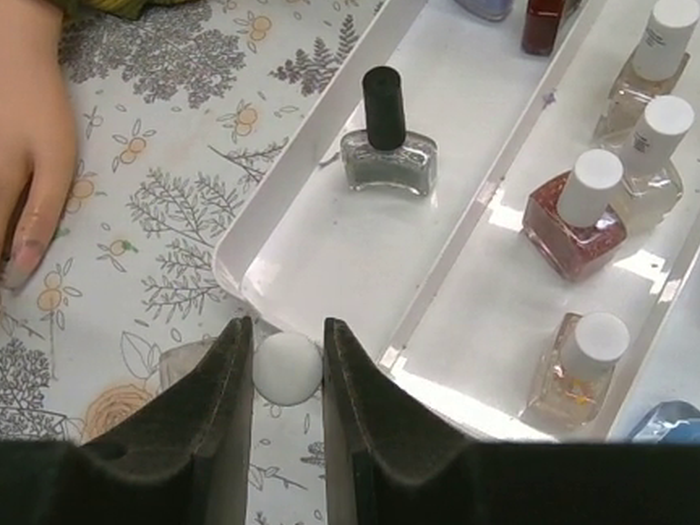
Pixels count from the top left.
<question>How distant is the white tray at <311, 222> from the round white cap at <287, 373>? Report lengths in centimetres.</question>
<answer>16.8 cm</answer>
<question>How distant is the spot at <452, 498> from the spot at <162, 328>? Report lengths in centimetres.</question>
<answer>26.9 cm</answer>
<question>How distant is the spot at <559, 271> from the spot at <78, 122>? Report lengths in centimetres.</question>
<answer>25.8 cm</answer>
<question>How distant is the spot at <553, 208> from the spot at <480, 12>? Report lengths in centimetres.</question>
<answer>12.6 cm</answer>
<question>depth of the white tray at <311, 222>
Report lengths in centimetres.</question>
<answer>29.5 cm</answer>
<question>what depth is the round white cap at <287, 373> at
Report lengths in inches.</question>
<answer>5.2 in</answer>
